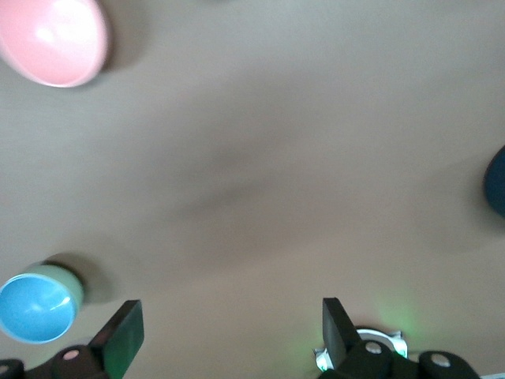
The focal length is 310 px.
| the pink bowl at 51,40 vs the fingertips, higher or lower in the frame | higher |
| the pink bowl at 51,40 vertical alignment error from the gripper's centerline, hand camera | 228 mm up |
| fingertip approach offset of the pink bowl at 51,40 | 262 mm |
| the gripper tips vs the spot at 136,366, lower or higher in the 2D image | higher |
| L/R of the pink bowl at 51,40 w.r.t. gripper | left |
